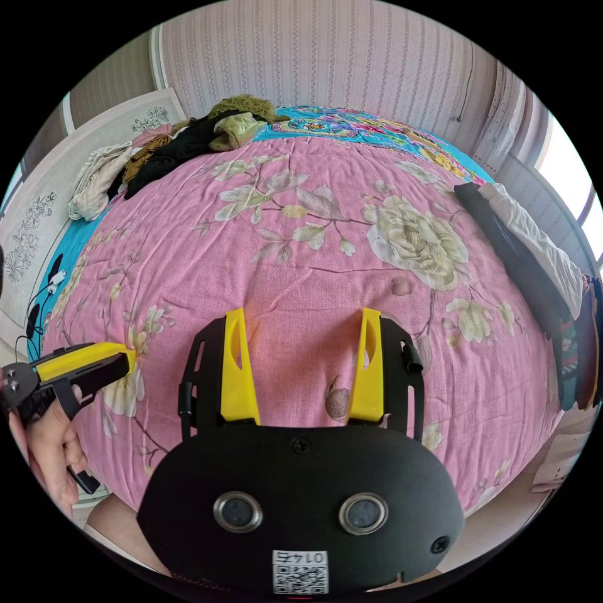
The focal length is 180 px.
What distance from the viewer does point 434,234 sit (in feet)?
0.612

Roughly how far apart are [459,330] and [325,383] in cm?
14.4

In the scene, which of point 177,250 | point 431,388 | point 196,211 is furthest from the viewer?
point 196,211

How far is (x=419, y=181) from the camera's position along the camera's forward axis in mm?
241

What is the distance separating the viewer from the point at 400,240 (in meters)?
0.184

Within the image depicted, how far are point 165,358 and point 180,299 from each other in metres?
0.056

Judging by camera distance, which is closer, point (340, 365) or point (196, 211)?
point (340, 365)

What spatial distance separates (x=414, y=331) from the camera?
13.6 cm

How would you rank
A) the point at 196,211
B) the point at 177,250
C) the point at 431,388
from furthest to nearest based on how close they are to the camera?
the point at 196,211 > the point at 177,250 > the point at 431,388

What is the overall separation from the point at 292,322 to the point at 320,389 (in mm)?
58

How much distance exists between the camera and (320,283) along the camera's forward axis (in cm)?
16.1

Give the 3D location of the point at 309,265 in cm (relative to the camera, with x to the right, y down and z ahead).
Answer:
(0.7, -4.3, 17.0)

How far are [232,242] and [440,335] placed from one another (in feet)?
0.770

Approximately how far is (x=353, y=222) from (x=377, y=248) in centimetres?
4.8

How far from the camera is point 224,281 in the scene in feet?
0.527

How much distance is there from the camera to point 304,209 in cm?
20.5

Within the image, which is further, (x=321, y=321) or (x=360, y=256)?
(x=360, y=256)

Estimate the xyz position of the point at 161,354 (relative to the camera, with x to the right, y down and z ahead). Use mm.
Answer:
(-126, 40, 124)

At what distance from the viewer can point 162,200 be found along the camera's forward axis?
0.215 meters

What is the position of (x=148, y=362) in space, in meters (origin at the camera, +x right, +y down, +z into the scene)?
(-0.141, 0.048, 0.121)

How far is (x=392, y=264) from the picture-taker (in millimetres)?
170

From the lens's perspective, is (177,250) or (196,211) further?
(196,211)

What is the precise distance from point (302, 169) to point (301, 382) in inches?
12.43
